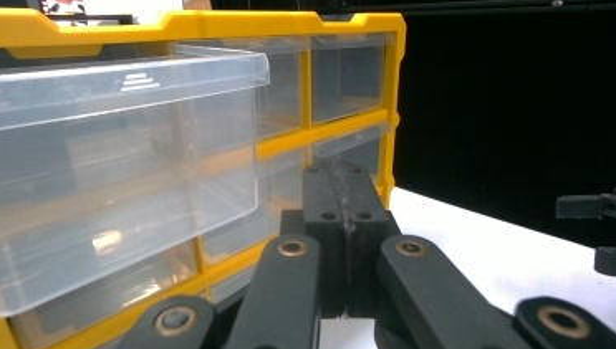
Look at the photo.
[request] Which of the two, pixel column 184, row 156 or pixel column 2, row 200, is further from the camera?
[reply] pixel column 184, row 156
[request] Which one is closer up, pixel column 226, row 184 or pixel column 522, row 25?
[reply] pixel column 226, row 184
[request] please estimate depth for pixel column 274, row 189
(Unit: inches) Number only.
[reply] 13
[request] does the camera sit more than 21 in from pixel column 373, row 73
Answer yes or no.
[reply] no
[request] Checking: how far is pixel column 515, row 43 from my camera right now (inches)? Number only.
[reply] 41
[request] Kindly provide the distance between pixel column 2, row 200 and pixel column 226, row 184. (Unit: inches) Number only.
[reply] 3
